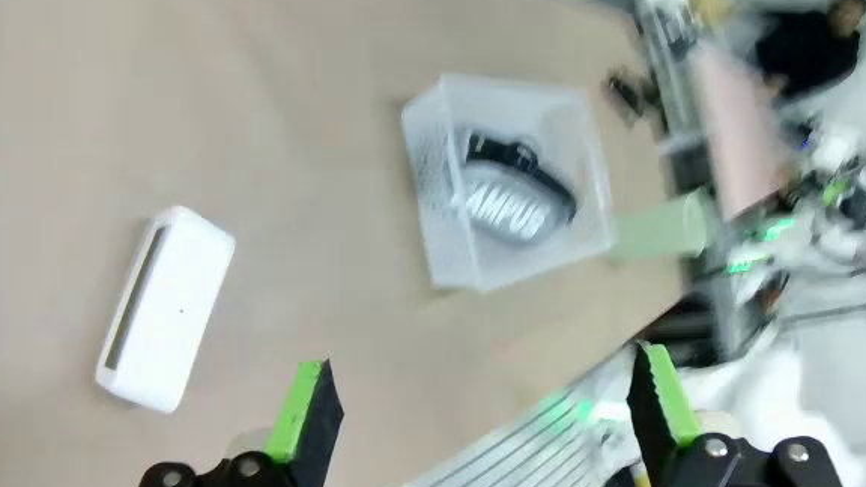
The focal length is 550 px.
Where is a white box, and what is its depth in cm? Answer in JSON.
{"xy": [543, 117], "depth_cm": 73.6}
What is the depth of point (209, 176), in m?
0.42
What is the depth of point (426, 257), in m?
0.58
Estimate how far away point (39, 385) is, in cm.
29.6
